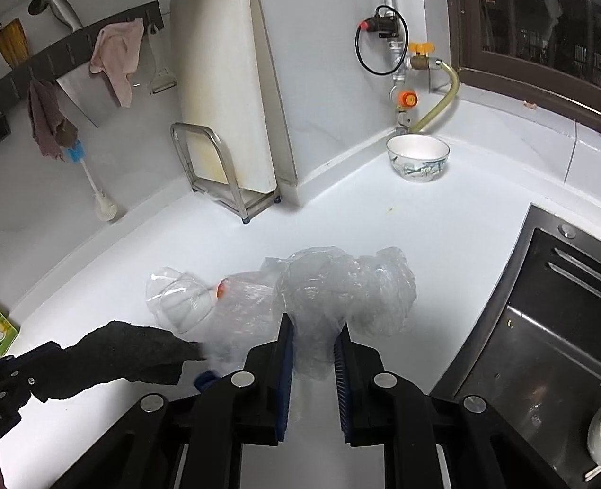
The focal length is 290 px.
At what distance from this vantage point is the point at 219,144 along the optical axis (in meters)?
0.393

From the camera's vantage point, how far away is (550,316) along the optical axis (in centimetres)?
39.5

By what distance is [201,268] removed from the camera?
1.385 ft

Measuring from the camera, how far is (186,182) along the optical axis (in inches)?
23.73

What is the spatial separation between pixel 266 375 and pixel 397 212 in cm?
40.4

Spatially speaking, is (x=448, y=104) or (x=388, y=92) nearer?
(x=448, y=104)

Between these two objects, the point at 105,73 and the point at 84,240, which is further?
the point at 84,240

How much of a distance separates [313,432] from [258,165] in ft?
1.062

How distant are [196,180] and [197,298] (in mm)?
320

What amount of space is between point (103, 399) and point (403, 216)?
50.5 centimetres

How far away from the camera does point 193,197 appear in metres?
0.595

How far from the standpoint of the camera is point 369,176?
53.2cm

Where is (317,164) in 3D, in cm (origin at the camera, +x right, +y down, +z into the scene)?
(2.9, -14.0, 49.4)

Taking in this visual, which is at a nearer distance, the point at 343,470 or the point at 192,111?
the point at 343,470

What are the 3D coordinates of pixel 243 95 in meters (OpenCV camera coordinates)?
(-0.074, -0.192, 0.336)

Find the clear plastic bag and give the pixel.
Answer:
(349, 290)

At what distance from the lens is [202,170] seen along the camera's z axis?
0.530 m

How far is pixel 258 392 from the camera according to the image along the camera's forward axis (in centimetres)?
7.4
